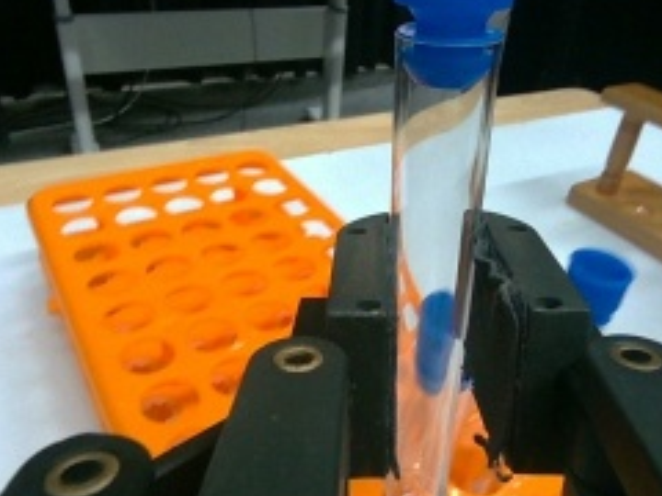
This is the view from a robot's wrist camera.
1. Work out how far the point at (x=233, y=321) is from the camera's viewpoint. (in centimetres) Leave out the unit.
22.4
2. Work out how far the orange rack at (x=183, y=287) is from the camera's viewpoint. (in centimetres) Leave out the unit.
23.9
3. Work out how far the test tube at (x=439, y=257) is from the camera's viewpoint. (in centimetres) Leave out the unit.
8.0
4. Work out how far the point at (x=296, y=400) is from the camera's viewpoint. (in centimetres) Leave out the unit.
6.5
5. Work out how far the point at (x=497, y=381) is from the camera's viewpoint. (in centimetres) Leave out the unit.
8.1
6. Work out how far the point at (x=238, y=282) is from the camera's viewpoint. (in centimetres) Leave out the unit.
24.5
